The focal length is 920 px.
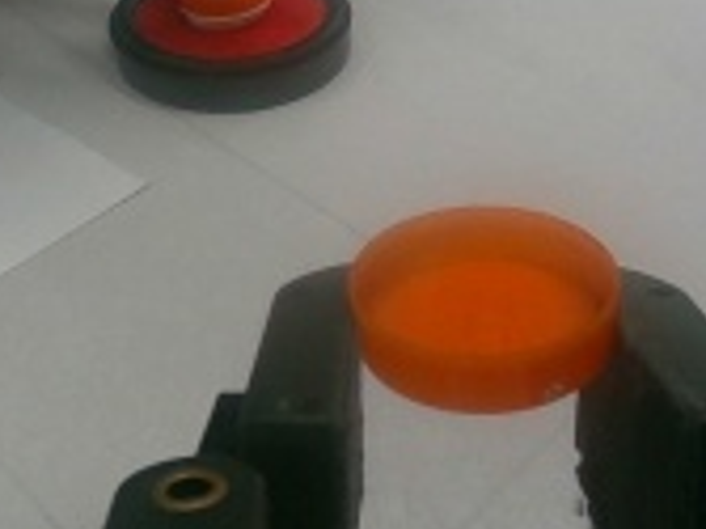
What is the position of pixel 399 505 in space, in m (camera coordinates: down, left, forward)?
(0.043, -0.009, 0.164)

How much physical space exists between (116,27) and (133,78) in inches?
0.64

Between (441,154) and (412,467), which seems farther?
(441,154)

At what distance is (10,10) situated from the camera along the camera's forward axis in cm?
29.4

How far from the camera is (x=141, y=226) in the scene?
0.719 ft

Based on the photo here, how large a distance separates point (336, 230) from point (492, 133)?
0.184 feet

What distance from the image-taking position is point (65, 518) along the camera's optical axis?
0.163m

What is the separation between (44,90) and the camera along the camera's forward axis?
262 millimetres

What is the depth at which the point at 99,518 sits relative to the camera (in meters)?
0.163

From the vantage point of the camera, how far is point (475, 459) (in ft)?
0.558

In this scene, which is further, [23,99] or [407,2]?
[407,2]

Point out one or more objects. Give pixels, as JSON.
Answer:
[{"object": "orange round cap", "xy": [479, 302]}]

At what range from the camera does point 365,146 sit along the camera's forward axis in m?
0.241

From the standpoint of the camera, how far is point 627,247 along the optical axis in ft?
0.696

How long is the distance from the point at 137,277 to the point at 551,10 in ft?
0.533

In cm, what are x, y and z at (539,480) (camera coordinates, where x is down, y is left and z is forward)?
(4.0, -3.4, 16.7)

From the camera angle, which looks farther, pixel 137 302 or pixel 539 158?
pixel 539 158

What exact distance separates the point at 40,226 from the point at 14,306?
26 millimetres
